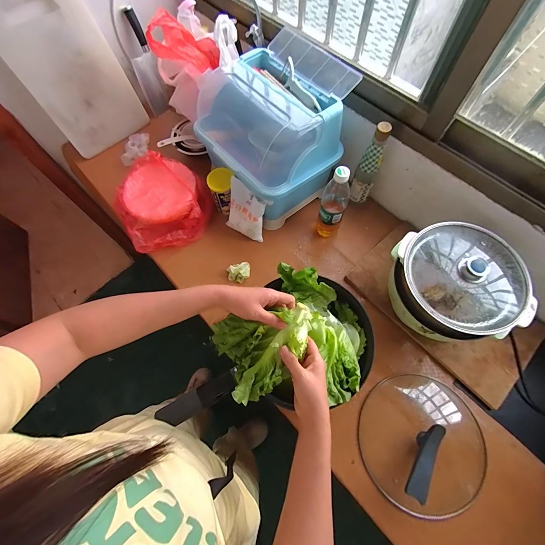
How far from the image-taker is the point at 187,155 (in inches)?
34.69

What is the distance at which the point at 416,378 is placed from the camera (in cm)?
65.5

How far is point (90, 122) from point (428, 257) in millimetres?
1085

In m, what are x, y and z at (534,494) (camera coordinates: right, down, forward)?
(0.531, 0.451, 0.568)

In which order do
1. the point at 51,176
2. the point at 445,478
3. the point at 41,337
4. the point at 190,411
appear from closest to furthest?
1. the point at 41,337
2. the point at 190,411
3. the point at 445,478
4. the point at 51,176

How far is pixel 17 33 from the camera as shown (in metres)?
0.723

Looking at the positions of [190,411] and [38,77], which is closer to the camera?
[190,411]

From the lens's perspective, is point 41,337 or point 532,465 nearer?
point 41,337

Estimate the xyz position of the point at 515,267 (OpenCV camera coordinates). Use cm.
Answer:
(48.2, -1.1, 55.6)

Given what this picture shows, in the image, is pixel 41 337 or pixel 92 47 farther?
pixel 92 47

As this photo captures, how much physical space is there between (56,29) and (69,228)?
133.6cm

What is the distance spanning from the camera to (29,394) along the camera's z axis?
282 millimetres

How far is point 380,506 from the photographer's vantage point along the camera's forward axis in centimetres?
55.9

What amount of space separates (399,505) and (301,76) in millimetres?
963

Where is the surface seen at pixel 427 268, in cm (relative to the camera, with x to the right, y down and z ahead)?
(36.1, -1.0, 65.1)

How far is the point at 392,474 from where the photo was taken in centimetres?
57.7

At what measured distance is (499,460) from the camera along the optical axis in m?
0.600

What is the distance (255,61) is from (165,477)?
87.7 centimetres

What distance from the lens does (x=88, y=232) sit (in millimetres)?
1817

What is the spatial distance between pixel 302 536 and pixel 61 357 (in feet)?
1.175

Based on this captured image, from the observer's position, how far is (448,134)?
2.020 ft

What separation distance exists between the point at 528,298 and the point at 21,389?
777 millimetres

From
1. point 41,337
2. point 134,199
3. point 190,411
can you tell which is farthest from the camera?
point 134,199
